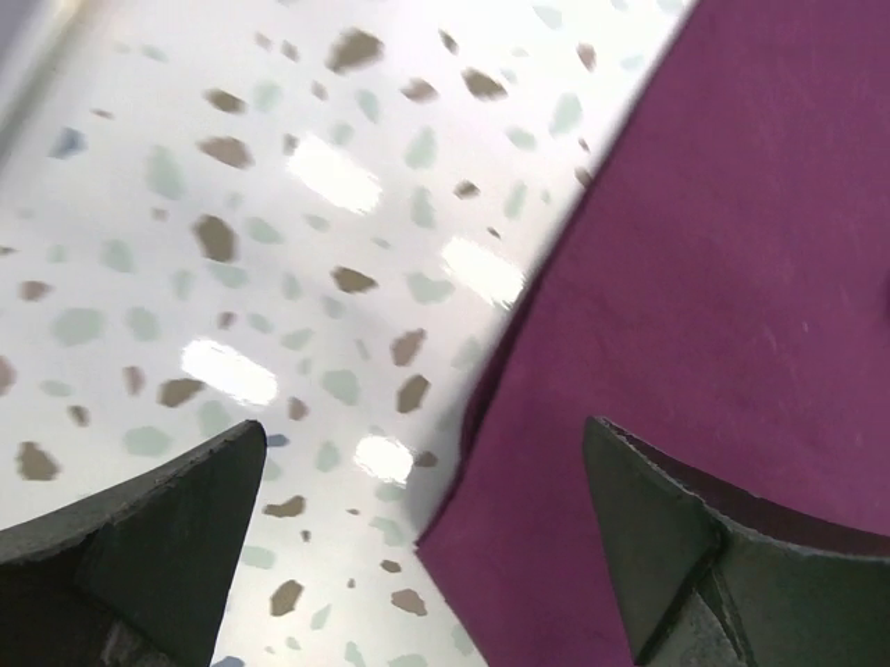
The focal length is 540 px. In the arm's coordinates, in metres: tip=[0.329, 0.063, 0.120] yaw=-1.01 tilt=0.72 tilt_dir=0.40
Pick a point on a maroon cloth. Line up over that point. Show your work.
Maroon cloth: pixel (709, 309)
Where the gripper would land: (400, 359)
Offset right in the image ≈ 0.159 m
Offset up in the image ≈ 0.023 m
Image right, in the arm's axes = (cos(yaw), sin(yaw)) = (cos(-1.01), sin(-1.01)) = (0.532, -0.847)
Image up, in the arm's axes = (-sin(yaw), cos(yaw)) = (0.847, 0.532)
Move = offset right × image right + offset up × image up = 0.159 × (0.532, -0.847) + 0.023 × (0.847, 0.532) = (0.104, -0.122) m
Target = tip + move = (0.329, 0.063) + (0.104, -0.122) = (0.433, -0.059) m
Length of the move = √(0.104² + (-0.122)²) = 0.160 m
Lined up to begin with (within 0.02 m)? 0.160 ≥ 0.02, so no
